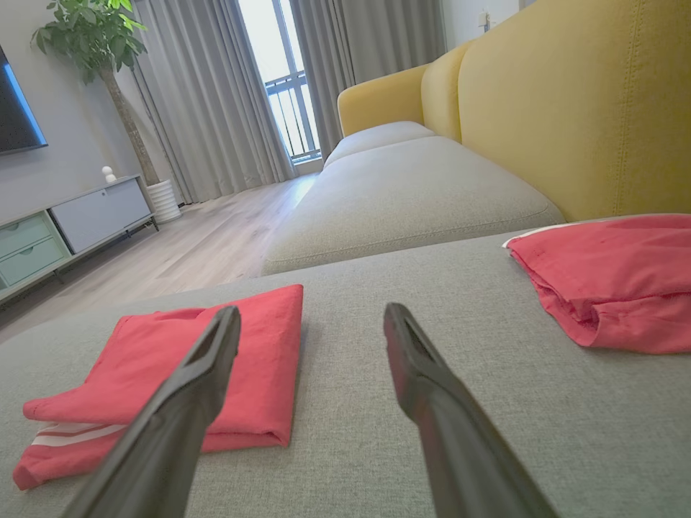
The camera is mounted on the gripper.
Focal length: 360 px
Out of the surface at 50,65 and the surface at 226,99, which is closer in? surface at 50,65
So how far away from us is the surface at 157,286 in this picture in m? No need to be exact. 1.7
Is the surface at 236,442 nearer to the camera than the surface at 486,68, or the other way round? surface at 236,442
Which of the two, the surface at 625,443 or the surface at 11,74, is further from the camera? surface at 11,74
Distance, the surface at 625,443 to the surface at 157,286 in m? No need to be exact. 1.9
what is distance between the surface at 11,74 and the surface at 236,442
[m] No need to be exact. 3.2
